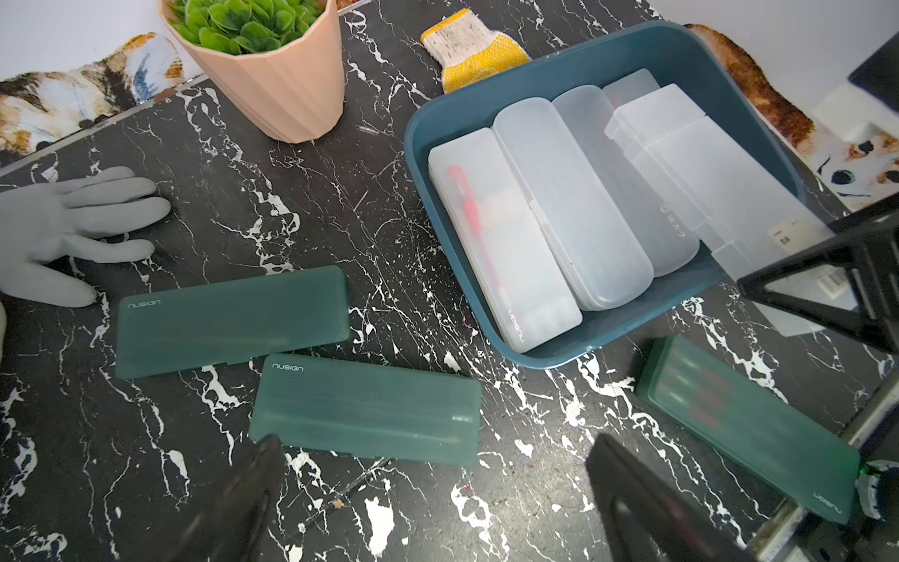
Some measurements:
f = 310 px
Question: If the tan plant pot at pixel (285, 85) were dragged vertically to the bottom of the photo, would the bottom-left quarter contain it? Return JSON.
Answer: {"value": "yes"}

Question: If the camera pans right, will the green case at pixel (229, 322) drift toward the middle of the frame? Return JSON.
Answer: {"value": "no"}

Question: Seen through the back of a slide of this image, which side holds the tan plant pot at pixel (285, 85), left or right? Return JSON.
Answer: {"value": "right"}

